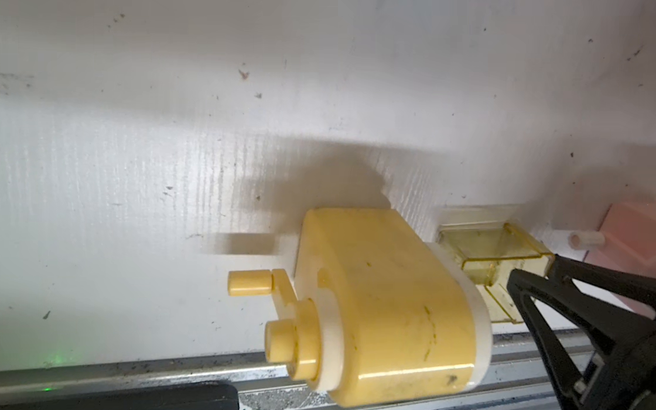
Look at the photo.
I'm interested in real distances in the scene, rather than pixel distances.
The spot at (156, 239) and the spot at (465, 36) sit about 0.165 m from each other.
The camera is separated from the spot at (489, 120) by 0.202 m.
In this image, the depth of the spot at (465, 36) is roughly 0.179 m.
